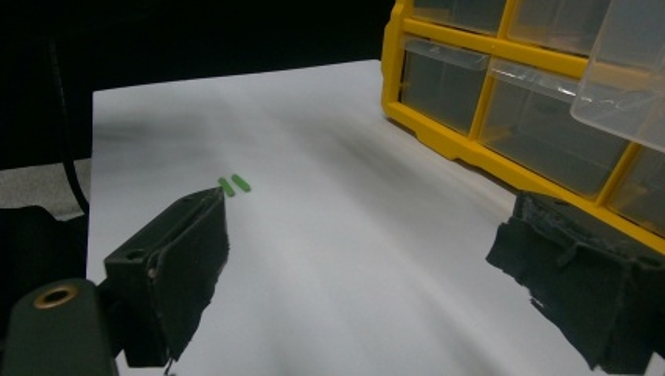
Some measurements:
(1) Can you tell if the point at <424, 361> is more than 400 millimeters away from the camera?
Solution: no
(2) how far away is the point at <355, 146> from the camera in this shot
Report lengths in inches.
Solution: I'd estimate 14.8 inches.
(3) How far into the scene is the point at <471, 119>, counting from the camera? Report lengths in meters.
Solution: It's roughly 0.333 meters from the lens.
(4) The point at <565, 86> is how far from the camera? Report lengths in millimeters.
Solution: It's 242 millimeters away.
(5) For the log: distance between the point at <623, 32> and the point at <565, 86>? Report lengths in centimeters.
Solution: It's about 12.2 centimeters.
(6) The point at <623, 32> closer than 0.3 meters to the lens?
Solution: yes
